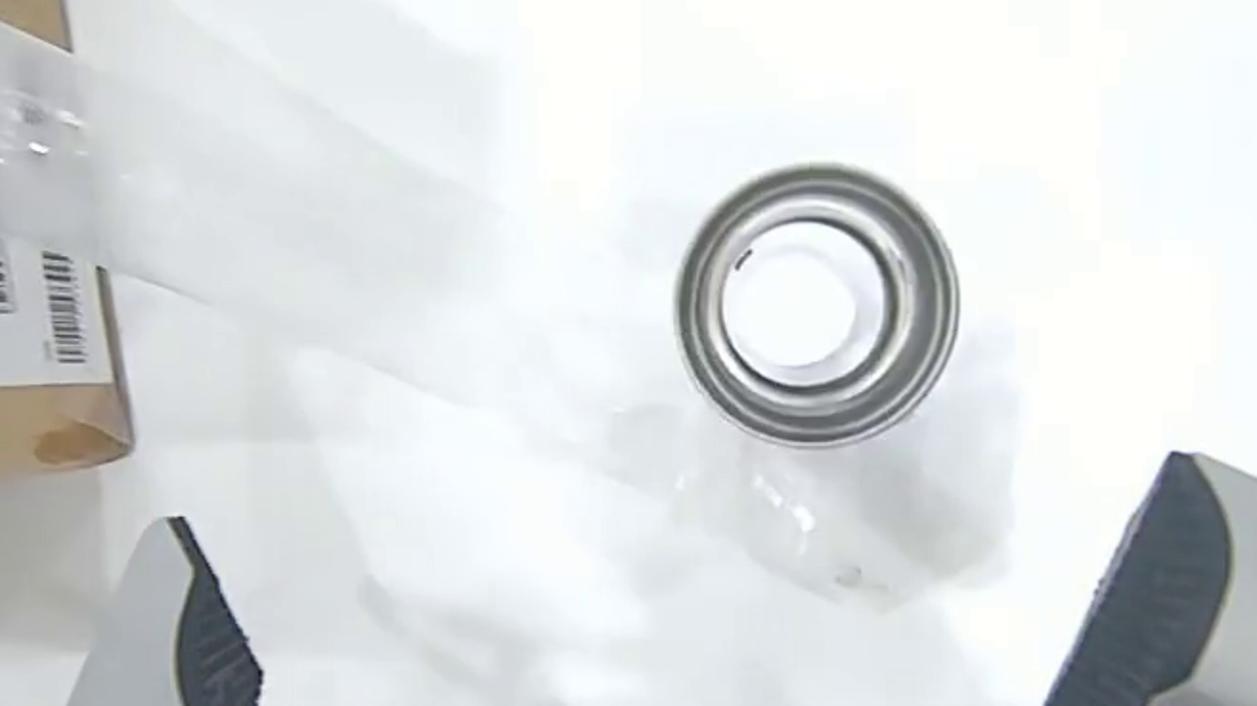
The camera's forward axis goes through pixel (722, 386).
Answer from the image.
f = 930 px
What translation vector, in cm, points from the camera to the shiny metal spool? Axes: x right, y down, z forward. (2.9, -1.3, 14.0)
